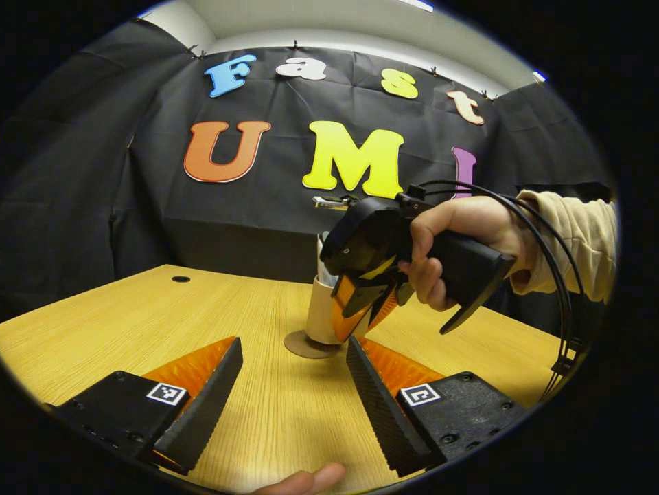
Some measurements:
[request] Is the coaster at [310, 344] at less than 10 centimeters from the camera?
[reply] no
[request] what depth is the cup at [321, 302] at
Tell me briefly.
[reply] It's 28.4 centimeters away.
[request] What's the distance from my viewpoint to the spot at [114, 203]? Tell me briefly.
[reply] The camera is 44.5 centimeters from the spot at [114, 203].
[request] need distance the coaster at [310, 344] to the cup at [321, 302]
Tell me briefly.
[reply] Roughly 8.7 centimeters.
[request] Give the depth of the spot at [411, 397] relative to the camera. Tell me briefly.
[reply] Around 6.8 centimeters.
[request] How far does the spot at [459, 366] sit from the spot at [346, 379]? Tell me briefly.
[reply] Estimated: 19.2 centimeters.
